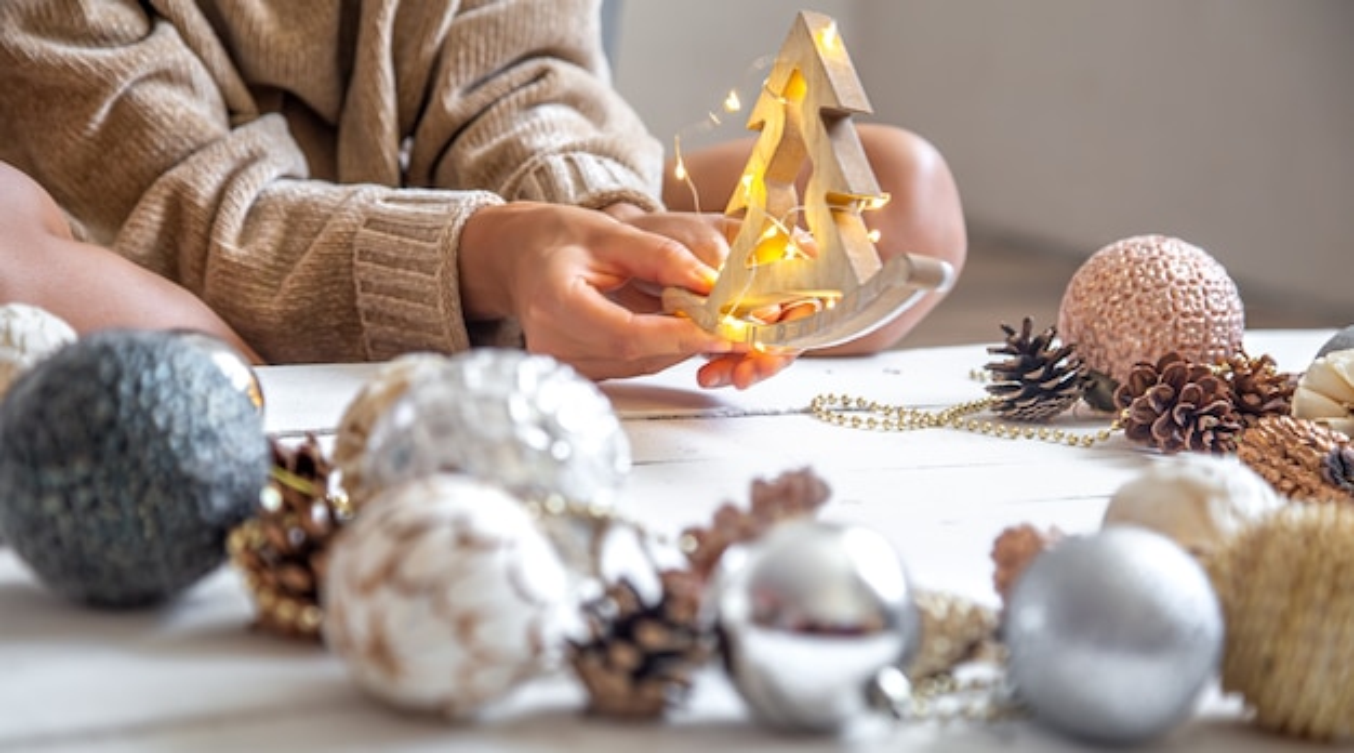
(1) Looking at this photo, what's the depth of the rose gold glitter bauble @ (x=1151, y=306) in metres? Answer in a sentence.
Solution: The rose gold glitter bauble @ (x=1151, y=306) sits 1.102 m from the camera.
(2) Of the silver glitter bauble @ (x=505, y=429) and the gold bead garland @ (x=941, y=420), which one is farther from the camera? Answer in a sentence.
Solution: Comparing the gold bead garland @ (x=941, y=420) with the silver glitter bauble @ (x=505, y=429), the object at greater depth is the gold bead garland.
(3) The spot at pixel (x=5, y=323) and the spot at pixel (x=310, y=83): which one is nearer to the camera? Answer in a sentence.
Solution: The nearer to the camera, of the spot at pixel (x=5, y=323) and the spot at pixel (x=310, y=83), is the spot at pixel (x=5, y=323).
(4) Using depth, how far is the rose gold glitter bauble @ (x=1151, y=306) from the silver glitter bauble @ (x=505, y=429) in metres? Answer in a sentence.
Solution: The segment joining the rose gold glitter bauble @ (x=1151, y=306) and the silver glitter bauble @ (x=505, y=429) has a length of 0.453 m.
(5) Tell me the distance between the gold bead garland @ (x=941, y=420) and the pine cone @ (x=290, y=542). (Unit: metres) Answer in a sentence.
Solution: Between the gold bead garland @ (x=941, y=420) and the pine cone @ (x=290, y=542), the distance is 0.425 m.
(6) Determine whether the pine cone @ (x=290, y=542) or the spot at pixel (x=37, y=44) is closer to the camera. Answer in a sentence.
Solution: Of the pine cone @ (x=290, y=542) and the spot at pixel (x=37, y=44), the one in front from the camera's view is the pine cone @ (x=290, y=542).
(7) Say the depth of the spot at pixel (x=182, y=587). (Unit: metres) Answer in a sentence.
Solution: Measured from the camera, the spot at pixel (x=182, y=587) is 0.769 m away.
(8) Please compute the straight-line distance between the spot at pixel (x=37, y=44) and the spot at pixel (x=5, y=323). (Unit: metres) Answer in a sentence.
Solution: Taking depth into account, the spot at pixel (x=37, y=44) and the spot at pixel (x=5, y=323) are 0.504 m apart.
